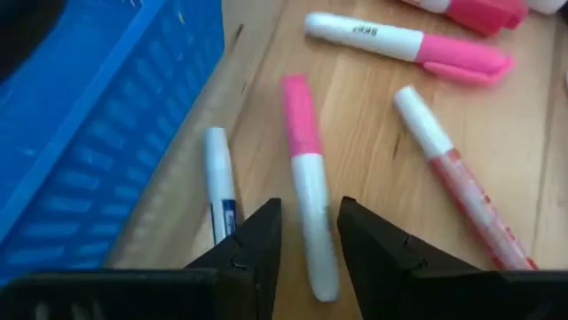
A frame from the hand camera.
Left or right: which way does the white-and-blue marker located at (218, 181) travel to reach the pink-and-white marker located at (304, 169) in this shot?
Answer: Right
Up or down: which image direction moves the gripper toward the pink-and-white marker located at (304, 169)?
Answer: Up
